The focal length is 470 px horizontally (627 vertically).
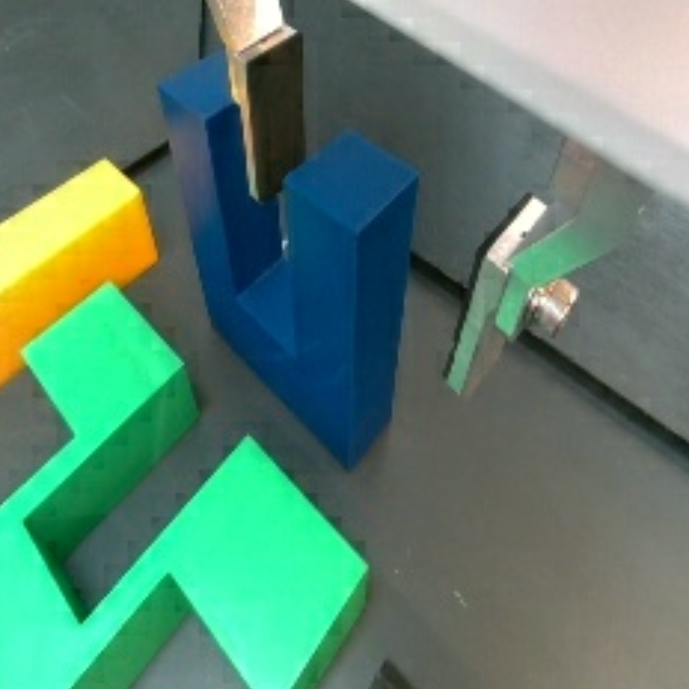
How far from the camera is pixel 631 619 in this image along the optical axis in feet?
0.574

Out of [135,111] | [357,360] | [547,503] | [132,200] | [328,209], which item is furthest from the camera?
[135,111]

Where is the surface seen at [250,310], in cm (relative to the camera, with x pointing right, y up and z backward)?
(-4.1, 1.1, -20.6)

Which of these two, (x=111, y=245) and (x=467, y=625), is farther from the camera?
(x=111, y=245)

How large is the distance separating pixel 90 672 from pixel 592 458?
206 mm

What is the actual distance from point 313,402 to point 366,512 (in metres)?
0.041

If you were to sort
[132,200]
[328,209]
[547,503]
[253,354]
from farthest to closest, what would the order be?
[132,200] > [253,354] > [547,503] > [328,209]

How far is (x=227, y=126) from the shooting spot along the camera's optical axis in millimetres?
169

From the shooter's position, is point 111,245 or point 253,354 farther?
point 111,245

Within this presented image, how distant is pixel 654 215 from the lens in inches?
8.42

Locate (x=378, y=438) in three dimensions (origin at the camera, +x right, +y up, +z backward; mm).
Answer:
(16, -32, -214)

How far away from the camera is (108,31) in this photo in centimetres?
30.5

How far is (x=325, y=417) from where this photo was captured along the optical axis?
19.7cm

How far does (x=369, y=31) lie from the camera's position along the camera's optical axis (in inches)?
11.00

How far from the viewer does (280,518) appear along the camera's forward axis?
0.162 m

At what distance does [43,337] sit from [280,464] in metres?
0.115

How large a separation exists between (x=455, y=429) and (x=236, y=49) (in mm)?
149

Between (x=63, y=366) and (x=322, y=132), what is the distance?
184mm

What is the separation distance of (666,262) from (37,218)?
304mm

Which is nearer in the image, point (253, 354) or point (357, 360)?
point (357, 360)

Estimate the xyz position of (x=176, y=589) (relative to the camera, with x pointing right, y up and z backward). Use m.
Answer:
(-0.059, -0.065, -0.161)

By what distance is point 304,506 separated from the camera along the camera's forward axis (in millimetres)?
165

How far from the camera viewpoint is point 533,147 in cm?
23.7
